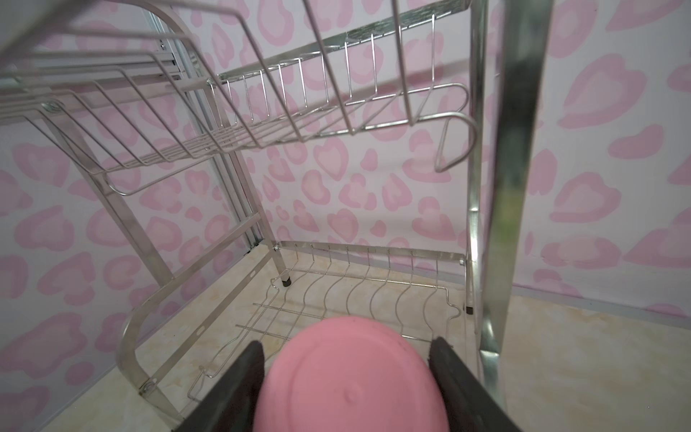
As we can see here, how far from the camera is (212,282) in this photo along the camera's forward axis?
1.957ft

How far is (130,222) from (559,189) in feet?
1.567

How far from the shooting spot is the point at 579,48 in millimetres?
238

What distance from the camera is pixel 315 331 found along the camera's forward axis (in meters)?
0.091

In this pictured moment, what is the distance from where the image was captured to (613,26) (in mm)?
222

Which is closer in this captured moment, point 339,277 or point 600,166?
point 600,166

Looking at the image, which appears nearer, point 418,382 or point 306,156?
point 418,382

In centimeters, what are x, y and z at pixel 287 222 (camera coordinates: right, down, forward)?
(-13.5, 1.2, 58.2)

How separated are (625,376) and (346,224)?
39.7 cm

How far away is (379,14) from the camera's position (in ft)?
1.004

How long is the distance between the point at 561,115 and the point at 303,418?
35.7 cm

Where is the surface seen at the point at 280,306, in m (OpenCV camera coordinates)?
(-0.107, 0.143, 0.413)

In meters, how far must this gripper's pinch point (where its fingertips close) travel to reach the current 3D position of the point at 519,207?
0.089

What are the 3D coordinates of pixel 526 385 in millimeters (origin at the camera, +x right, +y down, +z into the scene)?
(191, 164, 251)

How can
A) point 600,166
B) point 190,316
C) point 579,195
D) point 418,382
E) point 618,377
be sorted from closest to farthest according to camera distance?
point 418,382, point 618,377, point 600,166, point 579,195, point 190,316

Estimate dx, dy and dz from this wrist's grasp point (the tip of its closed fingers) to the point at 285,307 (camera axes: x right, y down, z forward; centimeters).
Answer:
(-9.7, 9.4, 31.9)

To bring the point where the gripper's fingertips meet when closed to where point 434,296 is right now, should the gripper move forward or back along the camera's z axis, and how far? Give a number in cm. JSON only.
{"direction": "forward", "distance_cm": 27.3}

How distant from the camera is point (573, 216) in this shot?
0.985 feet

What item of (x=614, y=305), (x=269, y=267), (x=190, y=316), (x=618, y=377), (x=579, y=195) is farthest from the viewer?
(x=269, y=267)

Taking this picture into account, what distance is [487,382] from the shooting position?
12.9 cm

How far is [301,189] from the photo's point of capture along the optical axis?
20.00 inches

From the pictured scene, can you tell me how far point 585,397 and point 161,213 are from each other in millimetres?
681

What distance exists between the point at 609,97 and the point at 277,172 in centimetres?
49.7

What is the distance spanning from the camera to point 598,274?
0.314m

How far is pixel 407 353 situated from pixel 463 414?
2.1 centimetres

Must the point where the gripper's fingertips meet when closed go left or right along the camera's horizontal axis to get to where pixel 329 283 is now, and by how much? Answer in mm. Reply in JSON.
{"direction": "left", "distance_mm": 24}

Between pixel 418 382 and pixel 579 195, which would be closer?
pixel 418 382
